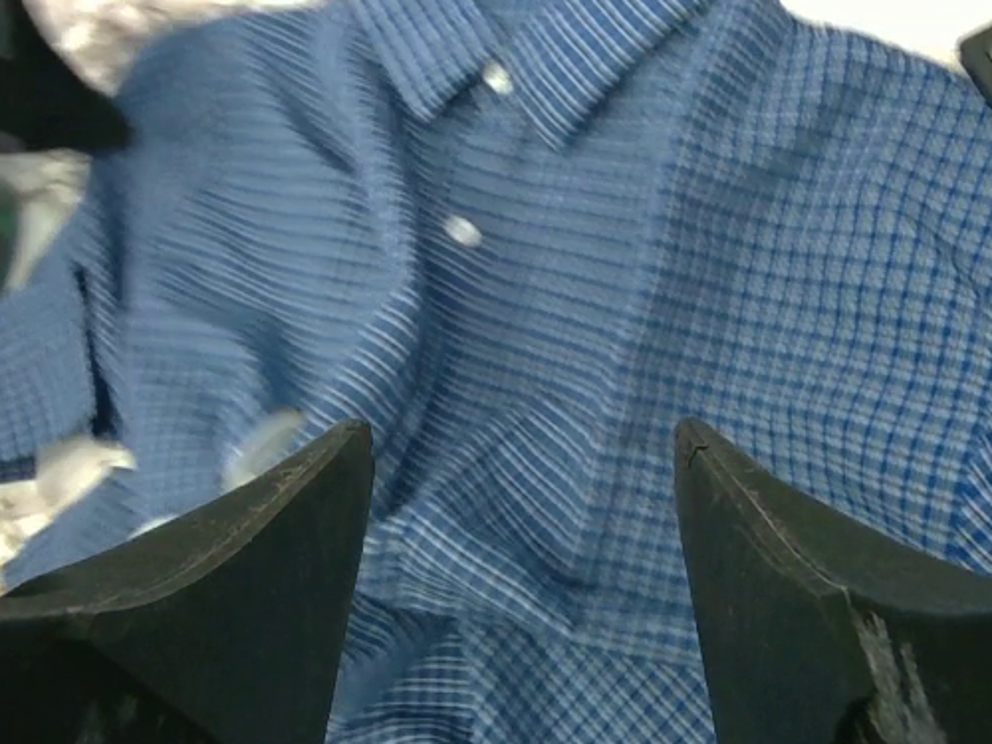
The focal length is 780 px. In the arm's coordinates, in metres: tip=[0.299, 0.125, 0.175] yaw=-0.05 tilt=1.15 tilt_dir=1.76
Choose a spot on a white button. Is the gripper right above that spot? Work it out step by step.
White button: pixel (459, 229)
Going straight down, the gripper lands at: (725, 468)
Error right in the picture: about -0.106 m
Error up in the picture: about 0.104 m
Picture right, in the arm's axes = (cos(yaw), sin(yaw)) = (cos(-0.05), sin(-0.05)) = (0.999, -0.050)
Picture up, in the arm's axes = (-sin(yaw), cos(yaw)) = (0.050, 0.999)
Move = error right * picture right + error up * picture up = -0.106 * (0.999, -0.050) + 0.104 * (0.050, 0.999) = (-0.101, 0.109) m
Goal = tip + move = (0.299, 0.125) + (-0.101, 0.109) = (0.198, 0.234) m
Length of the move = sqrt((-0.101)^2 + 0.109^2) = 0.149 m
Lined up (within 0.02 m)? 0.149 >= 0.02, so no
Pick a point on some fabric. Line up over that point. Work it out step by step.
Fabric: pixel (754, 221)
Going straight down, the gripper lands at: (725, 468)
Error right in the picture: about 0.017 m
Error up in the picture: about 0.089 m
Picture right, in the arm's axes = (cos(yaw), sin(yaw)) = (cos(-0.05), sin(-0.05)) = (0.999, -0.050)
Picture up, in the arm's axes = (-sin(yaw), cos(yaw)) = (0.050, 0.999)
Move = error right * picture right + error up * picture up = 0.017 * (0.999, -0.050) + 0.089 * (0.050, 0.999) = (0.021, 0.088) m
Goal = tip + move = (0.299, 0.125) + (0.021, 0.088) = (0.320, 0.213) m
Length of the move = sqrt(0.021^2 + 0.088^2) = 0.090 m
Lined up to begin with (within 0.02 m)? 0.090 >= 0.02, so no
